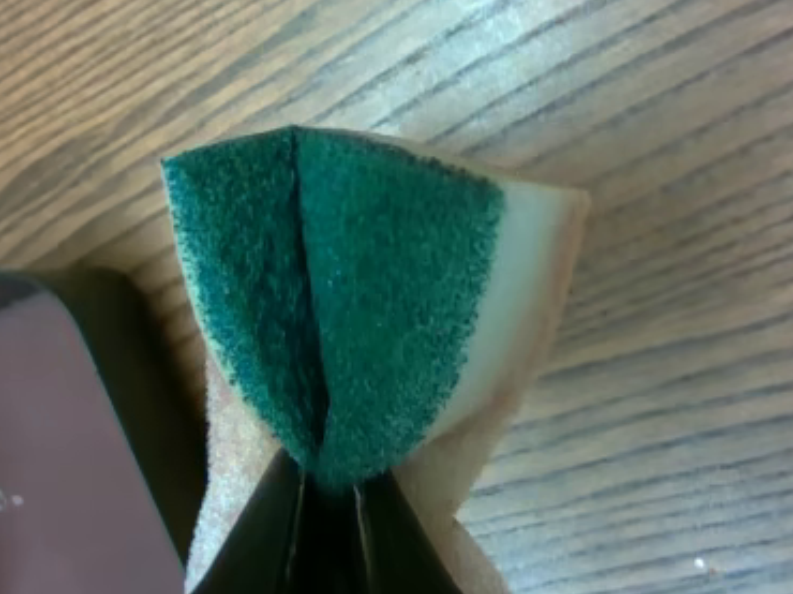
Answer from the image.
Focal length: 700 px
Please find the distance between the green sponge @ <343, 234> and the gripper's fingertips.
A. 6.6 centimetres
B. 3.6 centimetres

B.

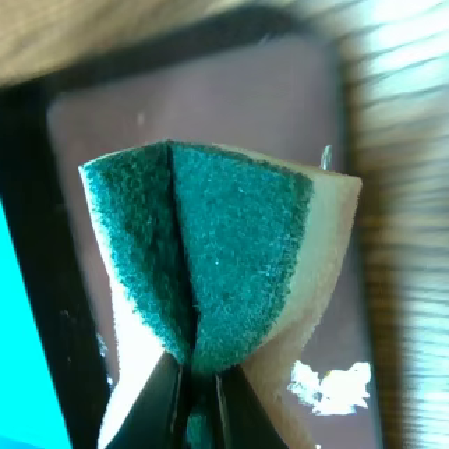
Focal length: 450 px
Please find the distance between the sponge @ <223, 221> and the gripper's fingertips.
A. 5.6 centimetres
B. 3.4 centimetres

B.

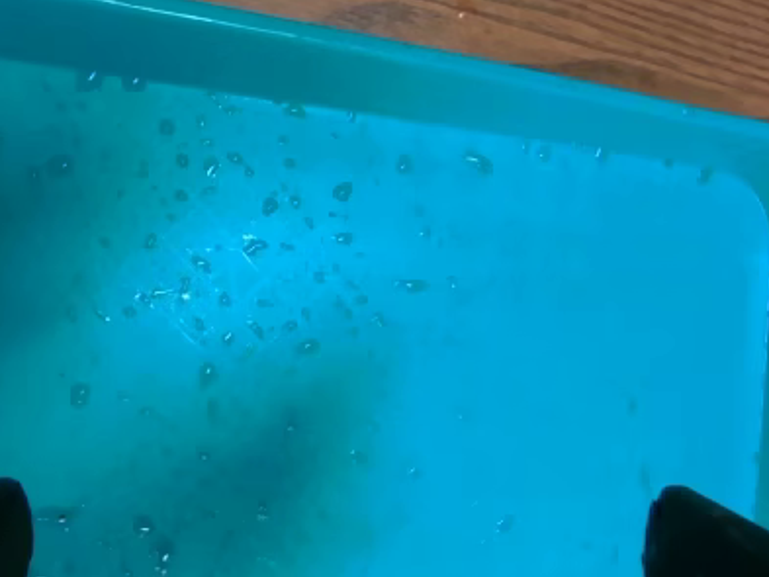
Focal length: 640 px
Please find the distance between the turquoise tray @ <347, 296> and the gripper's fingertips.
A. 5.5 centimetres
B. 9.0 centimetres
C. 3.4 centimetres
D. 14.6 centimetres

B.

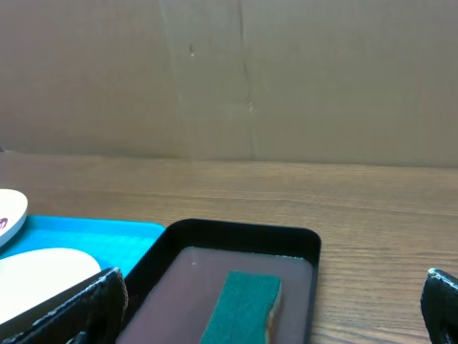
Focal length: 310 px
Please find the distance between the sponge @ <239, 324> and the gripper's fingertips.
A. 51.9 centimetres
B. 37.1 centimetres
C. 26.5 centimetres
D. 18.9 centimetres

D.

